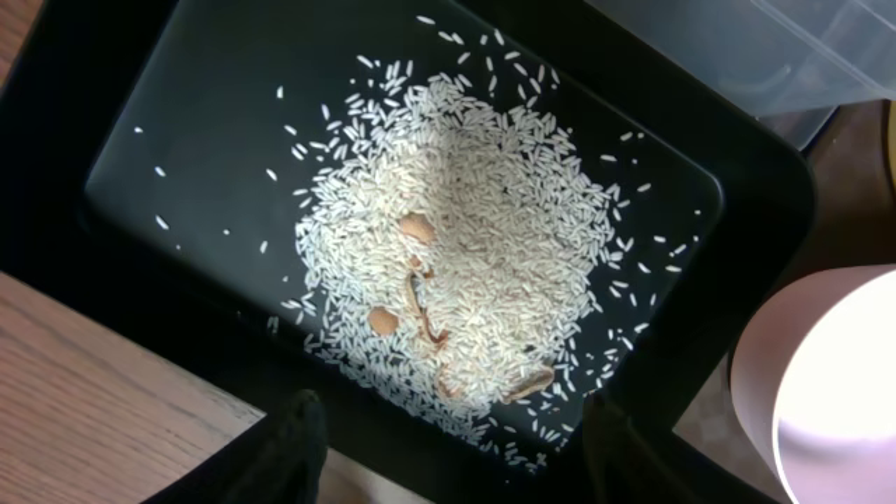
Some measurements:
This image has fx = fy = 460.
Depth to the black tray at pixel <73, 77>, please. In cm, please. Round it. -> 17
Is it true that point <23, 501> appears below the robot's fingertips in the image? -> yes
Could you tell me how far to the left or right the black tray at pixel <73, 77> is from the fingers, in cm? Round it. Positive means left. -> 14
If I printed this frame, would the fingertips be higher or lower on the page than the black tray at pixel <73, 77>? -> lower
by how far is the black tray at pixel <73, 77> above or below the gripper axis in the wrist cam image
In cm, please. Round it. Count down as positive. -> -6
